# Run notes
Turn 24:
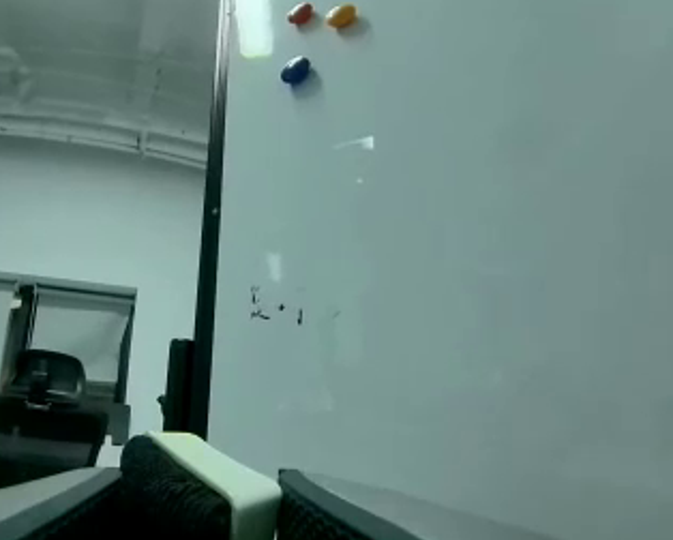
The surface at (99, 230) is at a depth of 179.0 centimetres.
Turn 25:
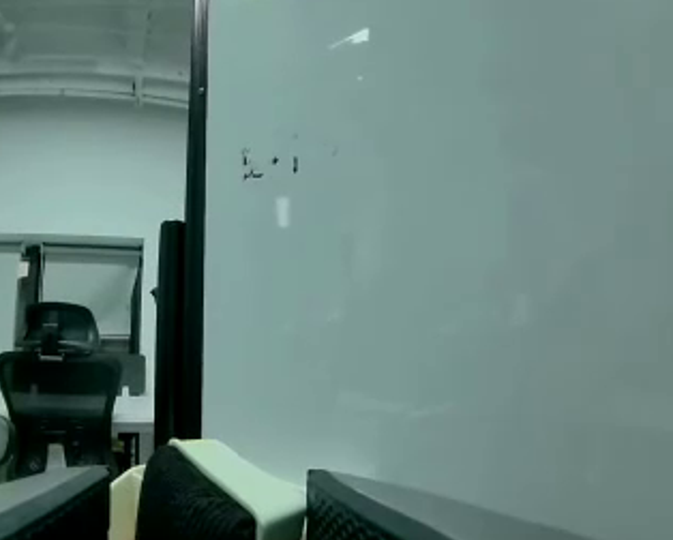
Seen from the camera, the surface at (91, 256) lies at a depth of 176.1 centimetres.
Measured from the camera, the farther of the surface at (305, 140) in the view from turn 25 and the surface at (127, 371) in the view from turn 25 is the surface at (127, 371) in the view from turn 25.
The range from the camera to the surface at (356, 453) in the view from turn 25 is 14.2 centimetres.
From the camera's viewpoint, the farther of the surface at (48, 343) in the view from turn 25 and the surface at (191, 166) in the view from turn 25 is the surface at (48, 343) in the view from turn 25.
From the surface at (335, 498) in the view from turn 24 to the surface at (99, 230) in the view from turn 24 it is 234.8 centimetres.
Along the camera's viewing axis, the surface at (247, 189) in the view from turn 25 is 20.3 centimetres out.
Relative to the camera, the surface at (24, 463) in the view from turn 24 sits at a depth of 68.9 centimetres.
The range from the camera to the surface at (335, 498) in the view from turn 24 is 7.1 centimetres.
